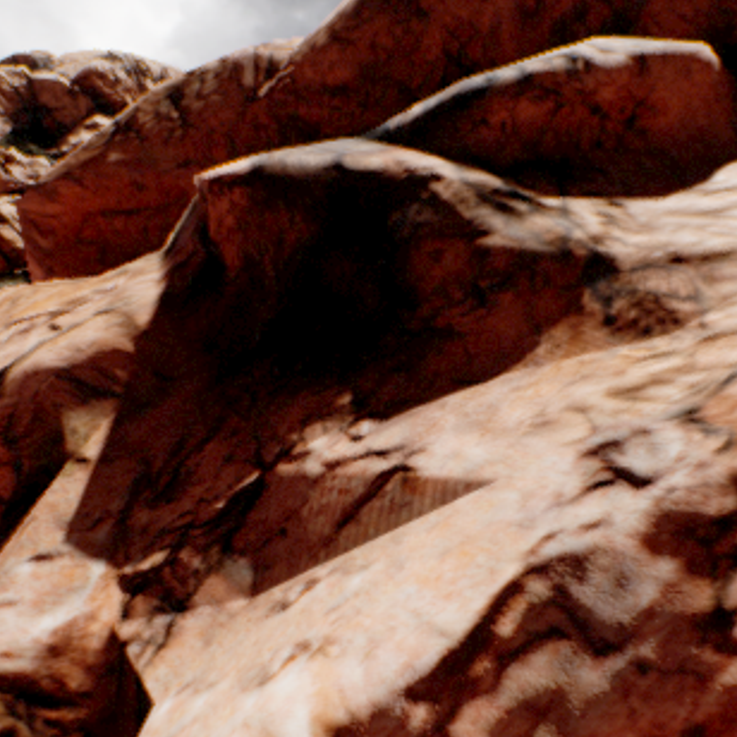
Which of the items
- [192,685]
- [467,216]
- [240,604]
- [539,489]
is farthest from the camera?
[467,216]

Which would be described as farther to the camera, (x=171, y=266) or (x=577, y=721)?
(x=171, y=266)

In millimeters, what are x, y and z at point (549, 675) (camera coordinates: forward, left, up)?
(5847, -1466, -2495)

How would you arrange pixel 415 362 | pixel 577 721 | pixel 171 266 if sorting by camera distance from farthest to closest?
1. pixel 171 266
2. pixel 415 362
3. pixel 577 721

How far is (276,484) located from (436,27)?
1240 centimetres

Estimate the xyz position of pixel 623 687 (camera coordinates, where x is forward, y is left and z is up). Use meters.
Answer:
(5.70, -2.03, -2.54)

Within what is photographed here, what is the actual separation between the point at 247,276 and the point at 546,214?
613 centimetres

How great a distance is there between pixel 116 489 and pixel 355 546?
498 cm

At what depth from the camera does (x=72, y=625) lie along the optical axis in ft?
34.1

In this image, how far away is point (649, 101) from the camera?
624 inches

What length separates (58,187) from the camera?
936 inches

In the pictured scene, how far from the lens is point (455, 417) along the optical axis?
1065 centimetres

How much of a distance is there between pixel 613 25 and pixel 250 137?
9.47 metres

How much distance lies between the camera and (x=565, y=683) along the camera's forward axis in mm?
5788

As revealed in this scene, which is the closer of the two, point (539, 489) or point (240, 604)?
point (539, 489)

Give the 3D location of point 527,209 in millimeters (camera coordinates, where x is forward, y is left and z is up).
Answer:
(13364, -2713, 2598)

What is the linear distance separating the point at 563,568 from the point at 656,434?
2.27 meters

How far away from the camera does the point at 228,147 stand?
72.7 ft

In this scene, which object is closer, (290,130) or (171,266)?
(171,266)

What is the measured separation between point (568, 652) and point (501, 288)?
291 inches

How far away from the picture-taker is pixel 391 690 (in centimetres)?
616

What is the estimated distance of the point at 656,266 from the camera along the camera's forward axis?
37.7 feet

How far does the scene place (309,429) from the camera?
39.9 ft
